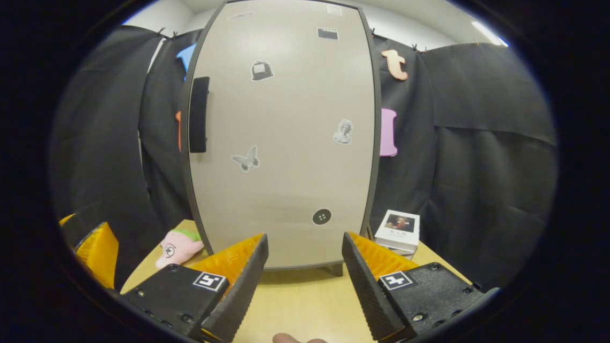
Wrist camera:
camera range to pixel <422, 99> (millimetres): 934
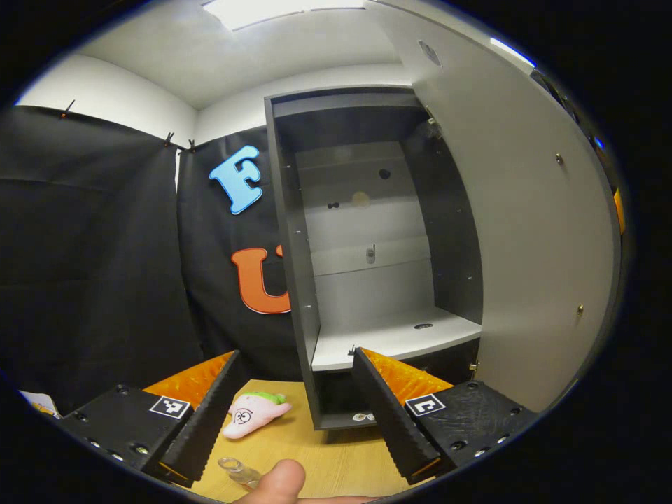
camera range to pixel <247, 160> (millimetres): 848
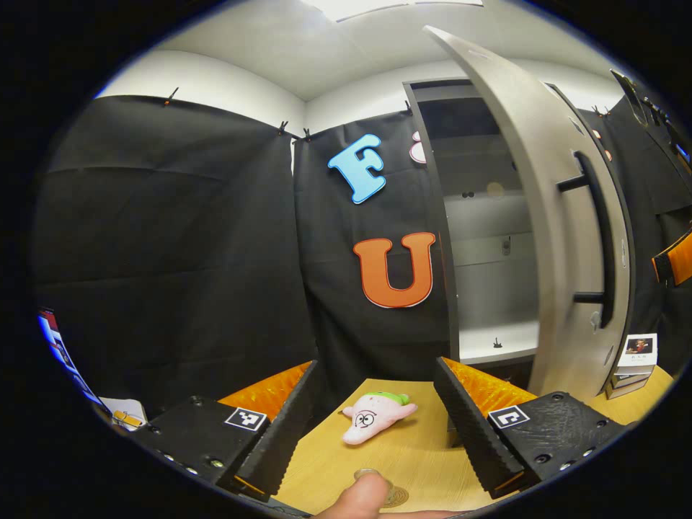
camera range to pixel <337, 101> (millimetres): 1429
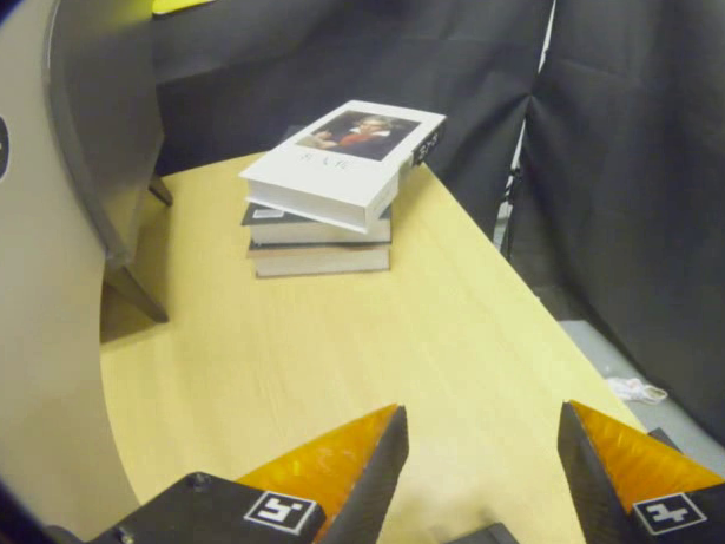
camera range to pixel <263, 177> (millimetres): 395
